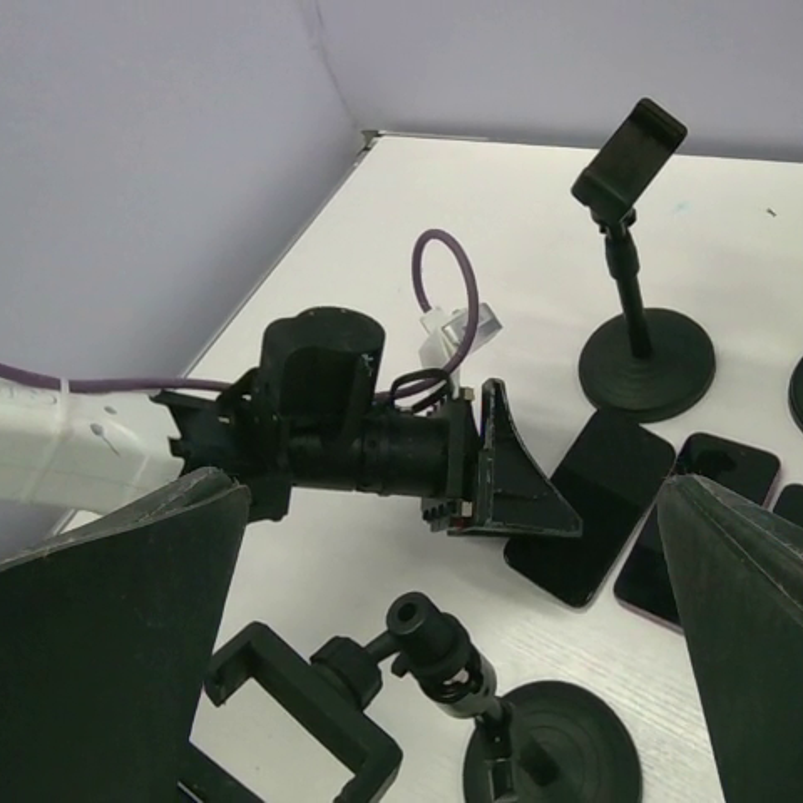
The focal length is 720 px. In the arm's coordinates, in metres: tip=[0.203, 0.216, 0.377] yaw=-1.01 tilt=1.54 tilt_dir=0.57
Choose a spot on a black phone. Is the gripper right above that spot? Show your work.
Black phone: at (740, 467)
Going straight down, the gripper lands at: (667, 795)
Offset right in the image ≈ 0.089 m
Offset up in the image ≈ 0.205 m
Image right, in the arm's axes = (cos(yaw), sin(yaw)) = (cos(-1.01), sin(-1.01)) = (0.532, -0.847)
Image up, in the arm's axes = (-sin(yaw), cos(yaw)) = (0.847, 0.532)
Move = offset right × image right + offset up × image up = 0.089 × (0.532, -0.847) + 0.205 × (0.847, 0.532) = (0.221, 0.034) m
Goal = tip + move = (0.203, 0.216) + (0.221, 0.034) = (0.424, 0.250) m
Distance to move = √(0.221² + 0.034²) = 0.224 m
Lined up (within 0.02 m)? 0.224 ≥ 0.02, so no
